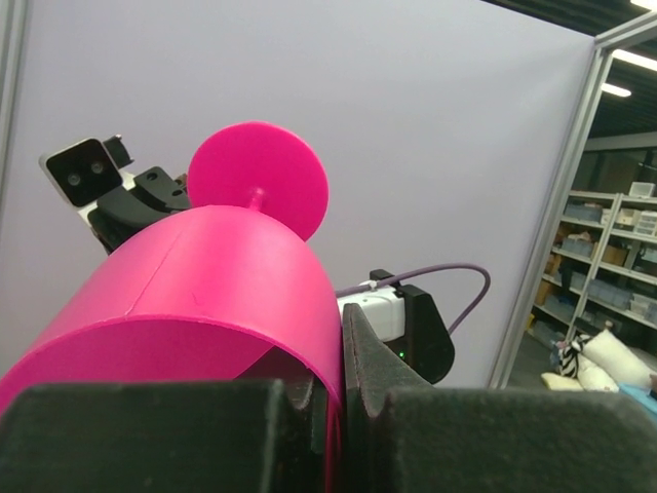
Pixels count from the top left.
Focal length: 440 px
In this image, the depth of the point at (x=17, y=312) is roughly 84.1 cm.
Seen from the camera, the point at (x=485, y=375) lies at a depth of 93.2 cm.
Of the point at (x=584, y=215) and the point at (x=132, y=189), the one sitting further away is the point at (x=584, y=215).
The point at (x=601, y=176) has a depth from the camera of 491.5 cm.
